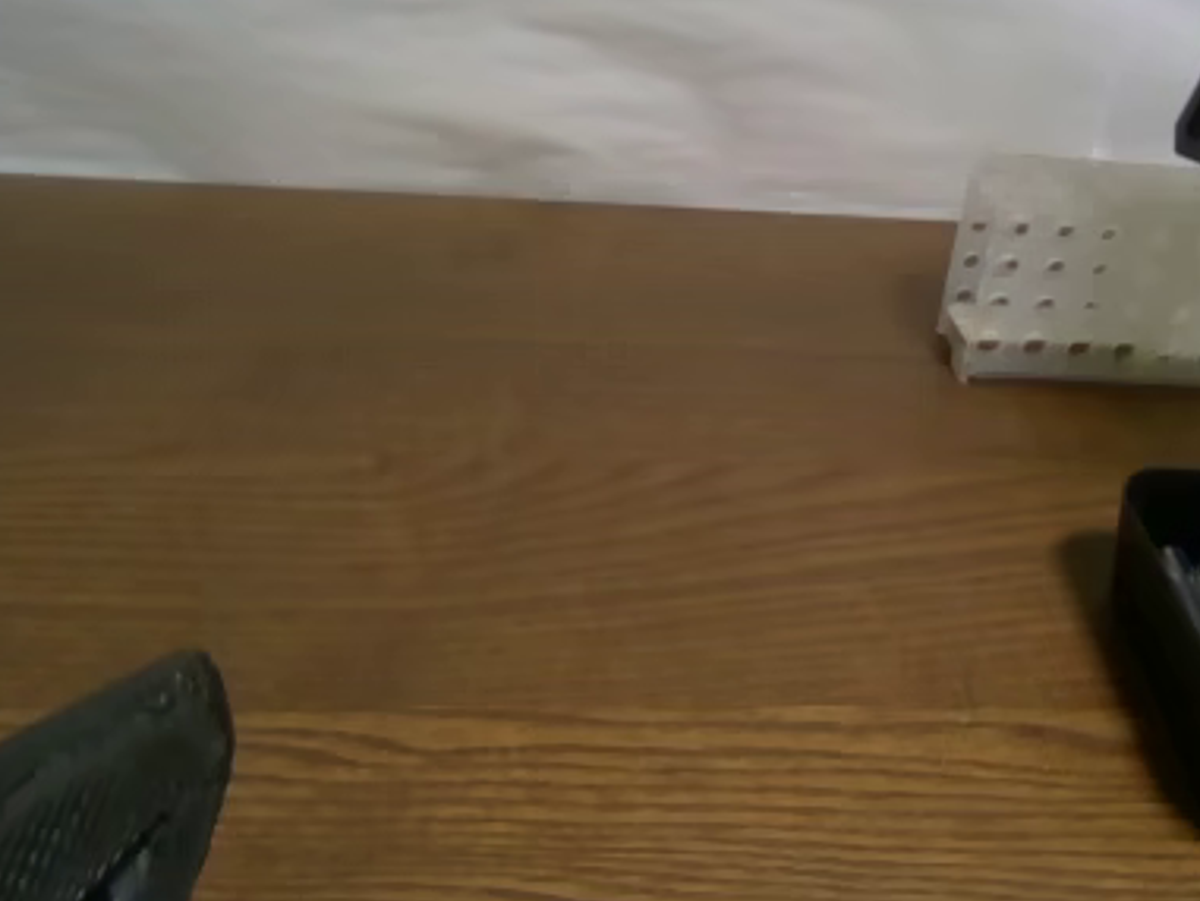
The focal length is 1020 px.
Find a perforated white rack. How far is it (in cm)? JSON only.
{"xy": [1160, 288], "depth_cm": 47.1}
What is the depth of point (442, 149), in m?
0.614
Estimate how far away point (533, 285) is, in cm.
53.5
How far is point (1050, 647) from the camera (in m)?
0.343
